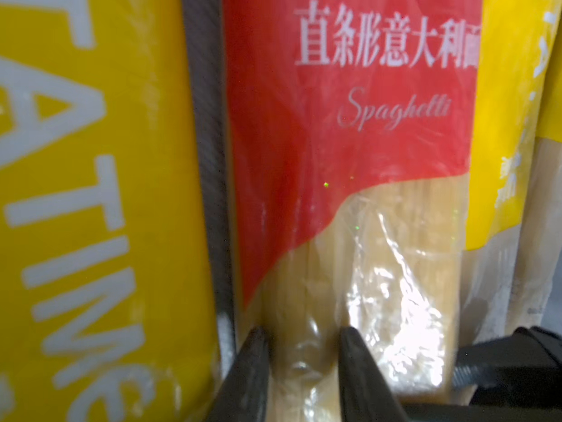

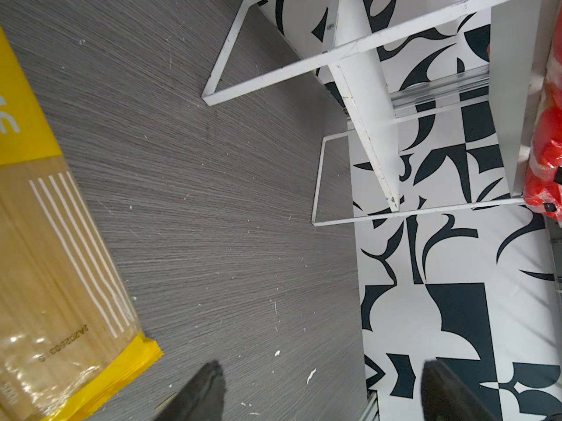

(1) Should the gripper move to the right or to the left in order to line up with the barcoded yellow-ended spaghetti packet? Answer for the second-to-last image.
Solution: Left
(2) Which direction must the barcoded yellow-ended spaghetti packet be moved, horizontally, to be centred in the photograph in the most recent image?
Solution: Right
